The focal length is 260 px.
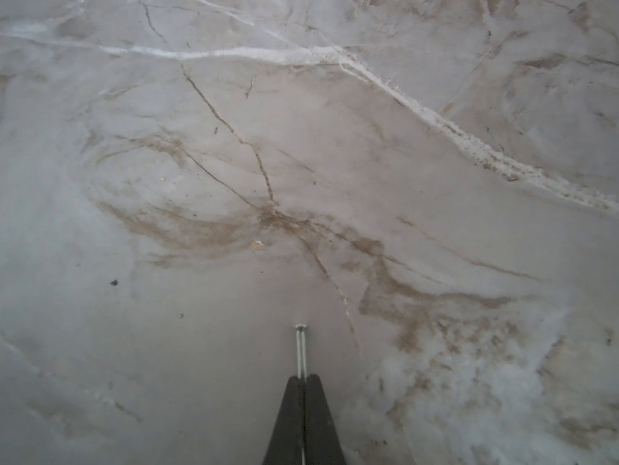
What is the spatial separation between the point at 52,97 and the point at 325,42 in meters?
0.152

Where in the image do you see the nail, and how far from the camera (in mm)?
(300, 349), 100 mm

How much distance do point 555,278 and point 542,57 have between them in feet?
0.373

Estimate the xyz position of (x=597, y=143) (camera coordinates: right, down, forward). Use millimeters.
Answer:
(136, -39, 128)

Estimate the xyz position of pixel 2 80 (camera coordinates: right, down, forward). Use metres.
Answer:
(-0.172, -0.080, 0.144)

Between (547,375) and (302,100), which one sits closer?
(547,375)

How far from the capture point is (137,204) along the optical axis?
0.119 metres

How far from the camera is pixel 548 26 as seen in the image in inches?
6.02

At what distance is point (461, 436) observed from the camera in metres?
0.091

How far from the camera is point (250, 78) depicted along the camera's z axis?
0.469 feet

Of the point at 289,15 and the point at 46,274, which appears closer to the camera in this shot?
the point at 46,274

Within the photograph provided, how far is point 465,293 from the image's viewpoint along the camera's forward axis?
0.106 m

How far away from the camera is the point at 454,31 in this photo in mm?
152

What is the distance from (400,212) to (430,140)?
40 millimetres

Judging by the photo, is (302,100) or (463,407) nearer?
(463,407)

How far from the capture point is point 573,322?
103mm

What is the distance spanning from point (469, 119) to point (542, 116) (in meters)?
0.036

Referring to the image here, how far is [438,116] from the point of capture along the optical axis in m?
0.134
